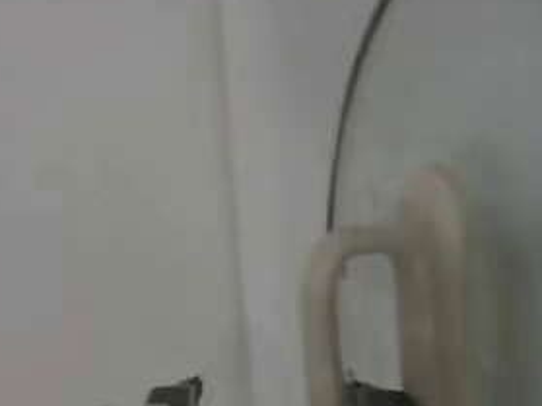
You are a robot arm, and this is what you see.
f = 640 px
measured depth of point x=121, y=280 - 53 centimetres
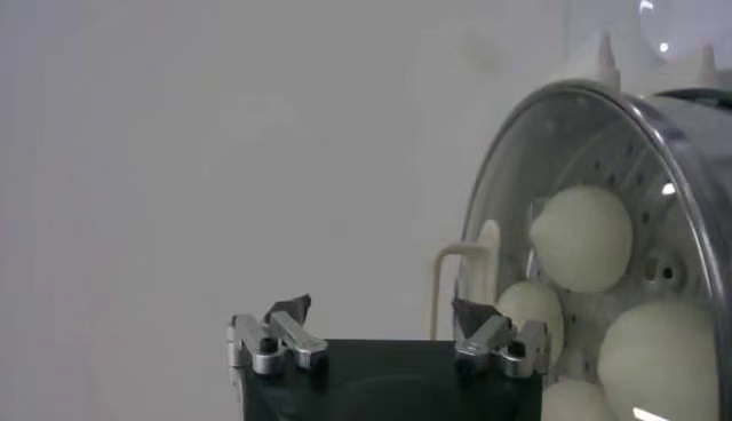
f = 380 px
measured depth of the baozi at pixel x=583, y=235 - 27 centimetres
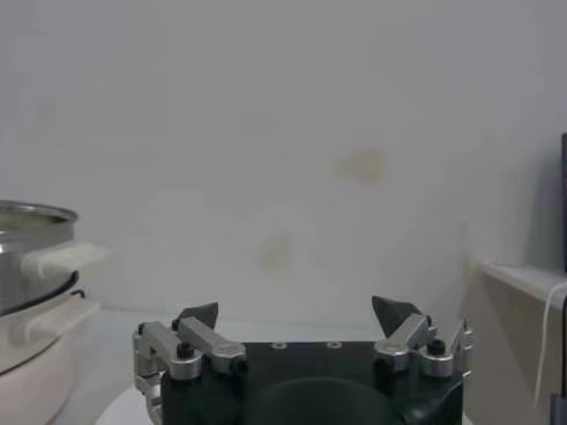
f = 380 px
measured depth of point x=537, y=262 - 73 centimetres
